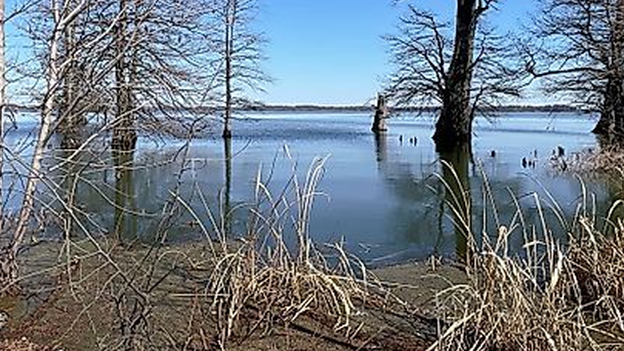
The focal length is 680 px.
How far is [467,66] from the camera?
1721 centimetres

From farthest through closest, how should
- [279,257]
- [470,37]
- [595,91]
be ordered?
[470,37]
[595,91]
[279,257]

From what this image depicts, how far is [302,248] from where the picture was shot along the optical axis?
3.60 meters

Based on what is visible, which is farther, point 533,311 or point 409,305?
point 409,305

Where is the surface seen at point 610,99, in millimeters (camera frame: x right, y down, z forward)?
(5904, -1517, 13230)

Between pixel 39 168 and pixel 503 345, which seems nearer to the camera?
pixel 503 345

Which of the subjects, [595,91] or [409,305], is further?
[595,91]

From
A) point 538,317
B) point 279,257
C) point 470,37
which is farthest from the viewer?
point 470,37

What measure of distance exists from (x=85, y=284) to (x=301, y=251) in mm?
1274

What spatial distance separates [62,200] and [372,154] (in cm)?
1084

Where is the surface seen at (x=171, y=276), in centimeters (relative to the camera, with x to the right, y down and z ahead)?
(-86, 61, 428)

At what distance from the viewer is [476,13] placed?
17351mm

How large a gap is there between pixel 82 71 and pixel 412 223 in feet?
12.3

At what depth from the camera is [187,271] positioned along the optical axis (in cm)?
437

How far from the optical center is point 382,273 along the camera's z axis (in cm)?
461

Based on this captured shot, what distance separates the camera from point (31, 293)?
386 centimetres

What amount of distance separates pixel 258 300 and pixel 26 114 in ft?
5.67

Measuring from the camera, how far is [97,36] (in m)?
3.81

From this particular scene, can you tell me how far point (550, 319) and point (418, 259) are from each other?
252cm

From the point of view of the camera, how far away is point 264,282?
351 centimetres

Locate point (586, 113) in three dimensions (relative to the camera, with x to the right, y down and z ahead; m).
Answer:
(5.96, -1.37, 14.59)

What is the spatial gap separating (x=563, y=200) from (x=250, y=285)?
210 inches

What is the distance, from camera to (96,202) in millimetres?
8145
